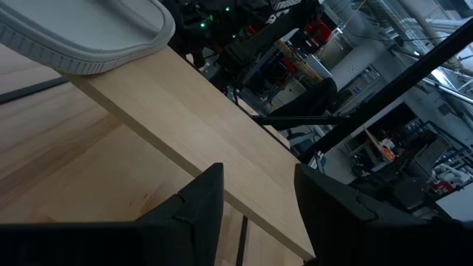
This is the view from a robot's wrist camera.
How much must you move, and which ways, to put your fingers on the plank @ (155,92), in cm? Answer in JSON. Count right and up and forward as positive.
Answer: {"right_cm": -10.1, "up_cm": 1.0, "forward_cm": 16.5}
